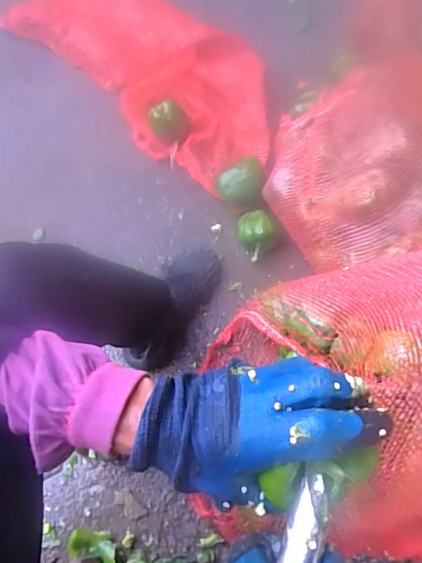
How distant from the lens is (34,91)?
1185 millimetres

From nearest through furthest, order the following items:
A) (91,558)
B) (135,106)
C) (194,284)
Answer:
(91,558) < (194,284) < (135,106)

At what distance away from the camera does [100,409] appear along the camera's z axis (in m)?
0.31

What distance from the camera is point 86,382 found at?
321 millimetres

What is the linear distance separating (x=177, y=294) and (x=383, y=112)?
428 mm

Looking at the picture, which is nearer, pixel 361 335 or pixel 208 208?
pixel 361 335

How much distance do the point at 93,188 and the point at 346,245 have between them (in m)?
0.56

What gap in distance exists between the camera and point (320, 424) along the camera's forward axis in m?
0.27

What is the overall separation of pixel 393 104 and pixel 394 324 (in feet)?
1.19

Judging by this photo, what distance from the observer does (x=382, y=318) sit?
0.60 meters

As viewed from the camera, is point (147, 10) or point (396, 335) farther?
point (147, 10)

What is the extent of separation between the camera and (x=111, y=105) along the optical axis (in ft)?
3.66

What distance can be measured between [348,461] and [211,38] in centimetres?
107.3

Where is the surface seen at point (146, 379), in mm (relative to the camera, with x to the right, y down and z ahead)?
(-43, 66, 338)

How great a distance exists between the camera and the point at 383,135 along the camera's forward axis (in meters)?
0.72

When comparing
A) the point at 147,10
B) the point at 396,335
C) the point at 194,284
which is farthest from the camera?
the point at 147,10

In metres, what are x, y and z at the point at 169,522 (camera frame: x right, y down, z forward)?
(-0.057, 0.337, 0.699)

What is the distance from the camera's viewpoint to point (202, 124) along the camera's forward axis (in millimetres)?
1022

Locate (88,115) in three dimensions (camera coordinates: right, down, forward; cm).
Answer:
(-28.2, -38.7, 113.0)

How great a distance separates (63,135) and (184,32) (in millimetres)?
379

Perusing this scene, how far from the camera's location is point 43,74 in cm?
118.5

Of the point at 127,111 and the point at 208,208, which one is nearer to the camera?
the point at 208,208

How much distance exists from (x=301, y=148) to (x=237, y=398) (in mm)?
602
